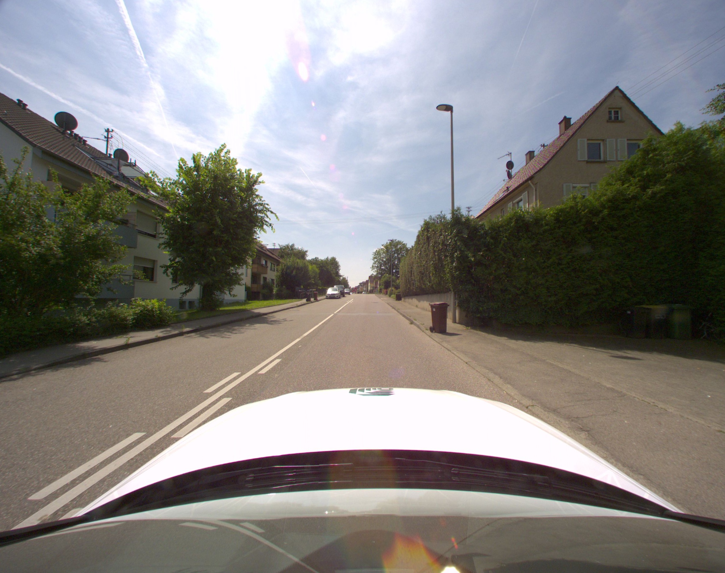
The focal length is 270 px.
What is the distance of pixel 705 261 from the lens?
327 inches

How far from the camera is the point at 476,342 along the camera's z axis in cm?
694

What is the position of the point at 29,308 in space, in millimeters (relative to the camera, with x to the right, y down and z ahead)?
(-8410, 584, 6754)

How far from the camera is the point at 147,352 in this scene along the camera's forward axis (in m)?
6.54

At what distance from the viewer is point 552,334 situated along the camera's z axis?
29.0 ft

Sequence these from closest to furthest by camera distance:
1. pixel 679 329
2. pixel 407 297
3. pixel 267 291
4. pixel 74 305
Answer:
1. pixel 679 329
2. pixel 74 305
3. pixel 407 297
4. pixel 267 291

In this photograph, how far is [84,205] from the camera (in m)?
7.43

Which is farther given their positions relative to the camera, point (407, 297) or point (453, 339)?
point (407, 297)

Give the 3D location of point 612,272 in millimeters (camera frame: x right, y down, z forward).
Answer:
(8221, -400, 9102)

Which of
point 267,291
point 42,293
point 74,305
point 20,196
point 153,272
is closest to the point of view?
point 20,196

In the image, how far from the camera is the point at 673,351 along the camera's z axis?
6.93 m

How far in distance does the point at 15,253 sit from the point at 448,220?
1127 cm

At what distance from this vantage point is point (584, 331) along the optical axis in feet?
31.1

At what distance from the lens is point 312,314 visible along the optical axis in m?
15.1

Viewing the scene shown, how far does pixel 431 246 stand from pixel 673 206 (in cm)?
752

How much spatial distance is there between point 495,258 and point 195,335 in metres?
10.4

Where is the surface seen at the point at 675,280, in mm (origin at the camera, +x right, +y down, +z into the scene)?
(10198, -141, 8997)

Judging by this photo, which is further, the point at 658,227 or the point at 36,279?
the point at 658,227

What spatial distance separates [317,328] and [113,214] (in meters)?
6.91

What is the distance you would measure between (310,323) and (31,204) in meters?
8.32

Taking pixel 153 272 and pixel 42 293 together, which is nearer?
pixel 42 293

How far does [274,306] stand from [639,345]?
1916 centimetres

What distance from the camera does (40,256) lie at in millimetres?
6043
